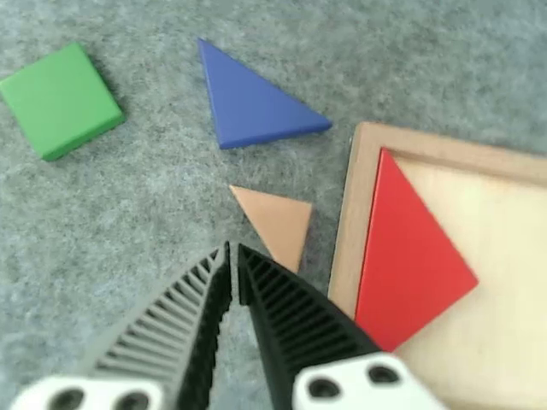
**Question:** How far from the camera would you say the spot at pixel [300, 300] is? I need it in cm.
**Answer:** 9.8

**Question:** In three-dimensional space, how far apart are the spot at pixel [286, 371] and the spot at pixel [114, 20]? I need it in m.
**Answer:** 0.150

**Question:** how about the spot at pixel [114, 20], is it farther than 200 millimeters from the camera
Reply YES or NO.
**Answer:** NO

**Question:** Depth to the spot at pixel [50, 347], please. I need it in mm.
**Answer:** 148

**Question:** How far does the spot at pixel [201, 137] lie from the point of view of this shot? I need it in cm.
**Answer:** 15.6

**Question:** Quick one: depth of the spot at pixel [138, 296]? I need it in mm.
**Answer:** 153

